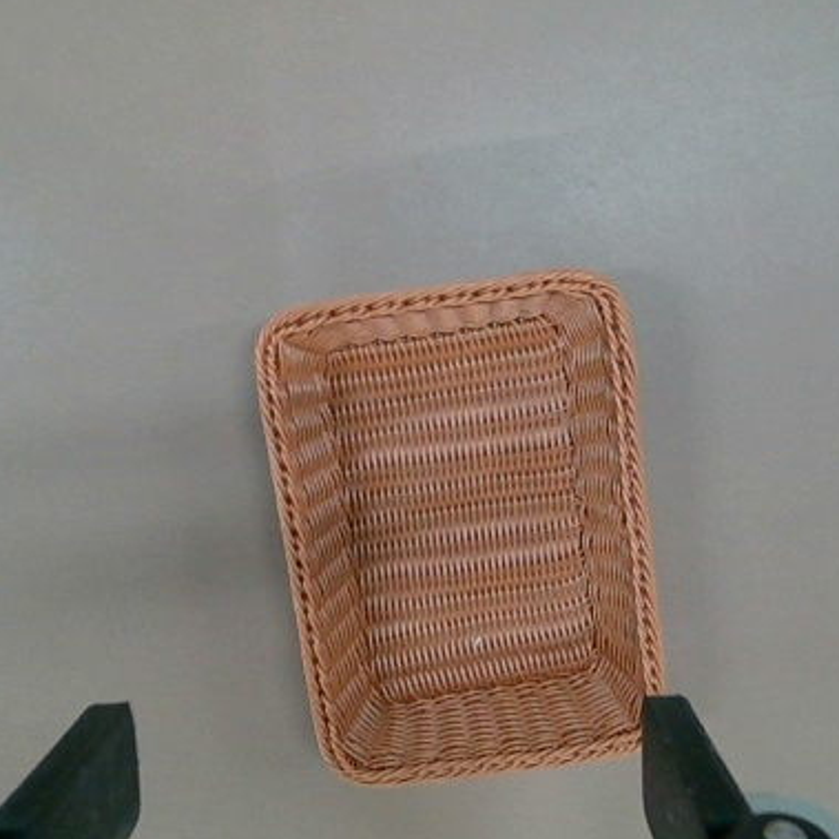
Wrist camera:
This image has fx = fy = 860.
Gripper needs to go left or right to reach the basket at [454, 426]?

Right

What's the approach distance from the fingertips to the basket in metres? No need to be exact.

0.43 m

